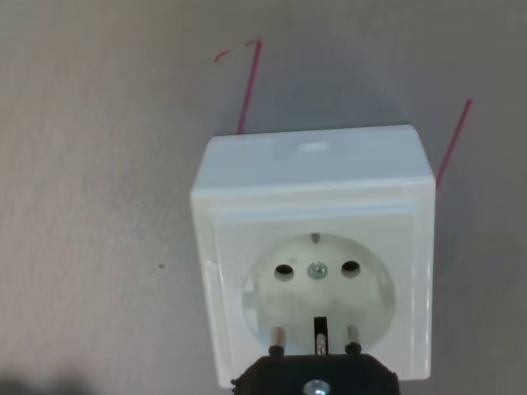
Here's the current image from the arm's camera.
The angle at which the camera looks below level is 68°.
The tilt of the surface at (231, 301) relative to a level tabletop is 2°.
